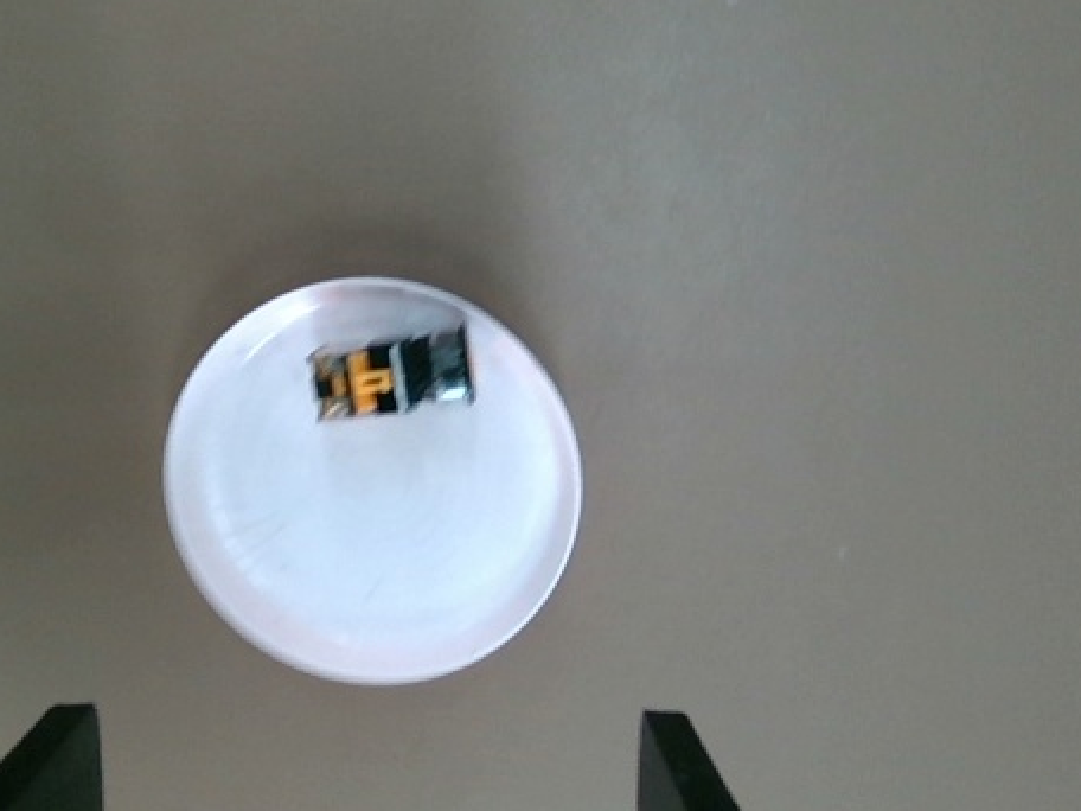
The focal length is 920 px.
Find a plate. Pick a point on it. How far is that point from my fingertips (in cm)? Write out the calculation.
Where the fingertips would meet: at (379, 734), depth ≈ 16.4 cm
Plate: at (378, 548), depth ≈ 41.6 cm
Ahead = object depth - fingertip depth = 41.6 - 16.4 = 25.2 cm
Right of the fingertips ≈ -1.7 cm
Down from the fingertips ≈ 0.8 cm
Distance = √(ahead² + right² + down²) = √(25.2² + (-1.7)² + 0.8²) = 25.3 cm
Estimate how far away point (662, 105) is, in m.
0.371
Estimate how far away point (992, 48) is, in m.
0.356
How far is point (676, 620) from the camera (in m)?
0.414
